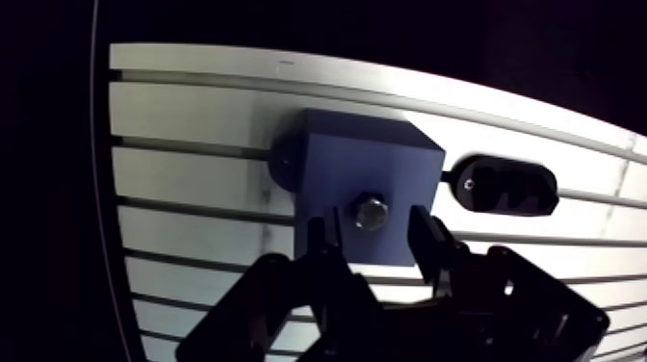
* **camera-to-point (245, 232) distance:** 28 cm.
* **point (557, 26)/point (385, 183) farther from lens:** Point (557, 26).
* **the blue block at pixel (371, 159)-point (308, 110) closer to camera:** The blue block at pixel (371, 159).
* **far object point (463, 235) vs point (454, 109):** Point (463, 235).
* **lens-to-point (145, 203) distance:** 28 cm.
* **straight-line distance point (454, 109) to the blue block at pixel (371, 159):** 11 cm.
